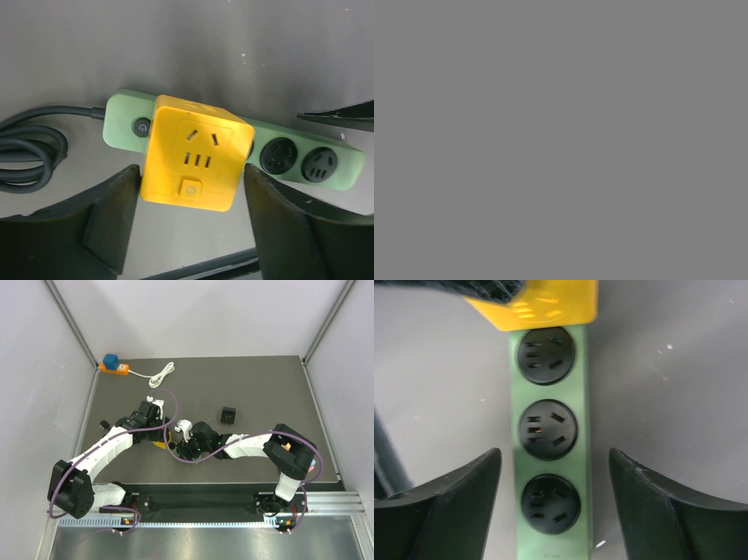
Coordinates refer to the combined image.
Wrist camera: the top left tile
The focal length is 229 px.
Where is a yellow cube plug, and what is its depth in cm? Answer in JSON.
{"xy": [195, 154], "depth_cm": 13.2}
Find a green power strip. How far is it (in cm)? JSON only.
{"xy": [292, 160], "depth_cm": 21.0}
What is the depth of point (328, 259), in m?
0.060
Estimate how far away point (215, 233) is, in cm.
26.8
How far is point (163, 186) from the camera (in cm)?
13.6
